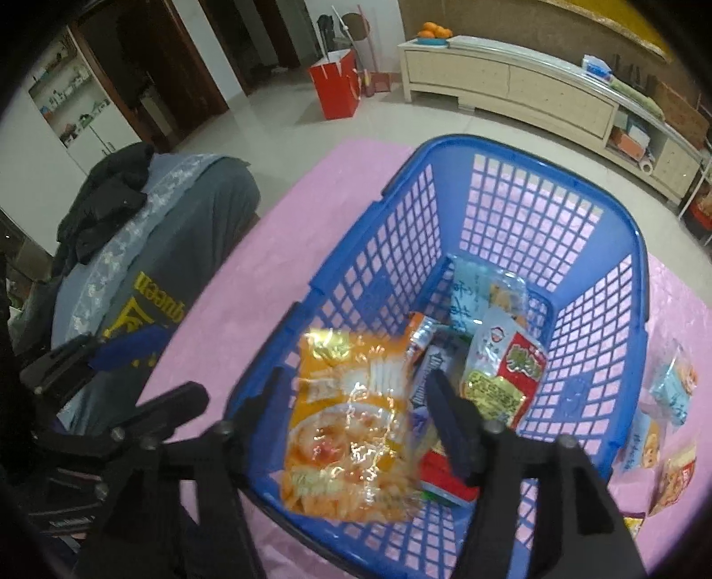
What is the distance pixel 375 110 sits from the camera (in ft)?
3.848

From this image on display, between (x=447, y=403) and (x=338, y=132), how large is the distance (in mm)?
1353

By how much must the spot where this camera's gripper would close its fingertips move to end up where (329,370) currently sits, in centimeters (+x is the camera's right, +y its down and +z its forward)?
(-1.2, -0.9, -1.9)

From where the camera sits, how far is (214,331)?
0.277 meters

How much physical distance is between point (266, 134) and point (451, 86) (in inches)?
41.36

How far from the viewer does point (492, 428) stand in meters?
0.071

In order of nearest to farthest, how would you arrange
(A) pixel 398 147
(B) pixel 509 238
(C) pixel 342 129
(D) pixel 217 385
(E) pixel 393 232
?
(E) pixel 393 232 < (B) pixel 509 238 < (D) pixel 217 385 < (A) pixel 398 147 < (C) pixel 342 129

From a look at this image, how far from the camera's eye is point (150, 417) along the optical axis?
7.4cm

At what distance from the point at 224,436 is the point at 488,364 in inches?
6.49

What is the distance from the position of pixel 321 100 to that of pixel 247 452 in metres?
1.479

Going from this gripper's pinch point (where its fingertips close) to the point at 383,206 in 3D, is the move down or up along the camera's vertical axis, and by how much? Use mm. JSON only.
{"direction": "up", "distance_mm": 91}

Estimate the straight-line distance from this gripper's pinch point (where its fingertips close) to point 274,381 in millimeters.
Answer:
44

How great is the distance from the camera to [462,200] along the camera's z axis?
0.202 metres

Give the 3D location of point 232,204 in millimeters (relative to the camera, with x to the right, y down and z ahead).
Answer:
(-270, -215, 523)

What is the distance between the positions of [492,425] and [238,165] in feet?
2.134

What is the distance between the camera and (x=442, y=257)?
9.98 inches

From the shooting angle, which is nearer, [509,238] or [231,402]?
[231,402]

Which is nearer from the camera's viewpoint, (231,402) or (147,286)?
(231,402)

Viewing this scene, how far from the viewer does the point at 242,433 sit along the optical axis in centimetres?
7.4

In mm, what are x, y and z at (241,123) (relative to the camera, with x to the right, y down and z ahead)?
(-823, -1286, 1516)

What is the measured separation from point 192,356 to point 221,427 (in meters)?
0.247

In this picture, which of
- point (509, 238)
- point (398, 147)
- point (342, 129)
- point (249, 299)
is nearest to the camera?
point (509, 238)

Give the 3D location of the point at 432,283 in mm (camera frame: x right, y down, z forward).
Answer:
(71, -18, 247)

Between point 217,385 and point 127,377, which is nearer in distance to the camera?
point 217,385

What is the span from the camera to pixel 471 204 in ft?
0.656

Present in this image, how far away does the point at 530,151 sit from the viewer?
84.9 centimetres

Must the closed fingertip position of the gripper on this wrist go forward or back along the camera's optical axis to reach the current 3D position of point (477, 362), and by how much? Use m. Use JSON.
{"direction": "forward", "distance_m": 0.042}
